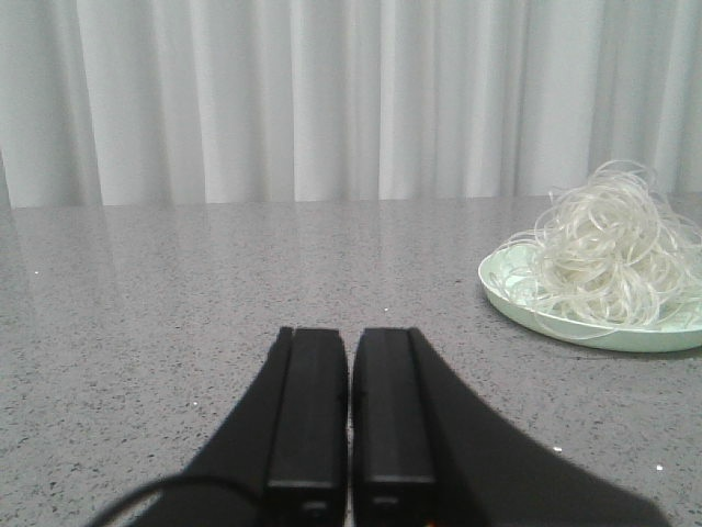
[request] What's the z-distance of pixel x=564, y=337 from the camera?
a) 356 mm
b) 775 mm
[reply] a)
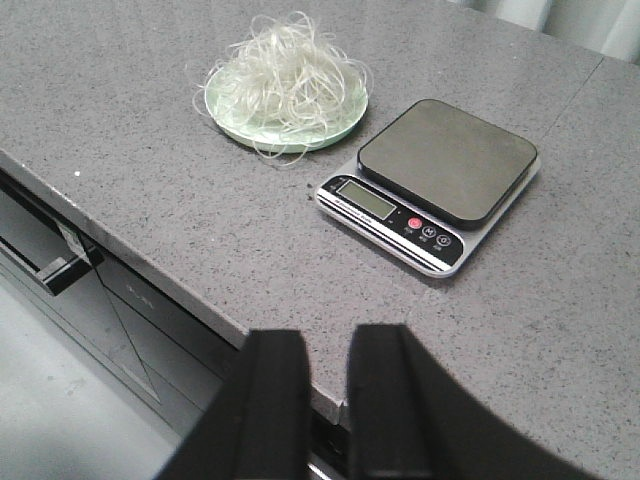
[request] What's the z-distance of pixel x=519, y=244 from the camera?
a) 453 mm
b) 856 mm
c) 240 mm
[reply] a)
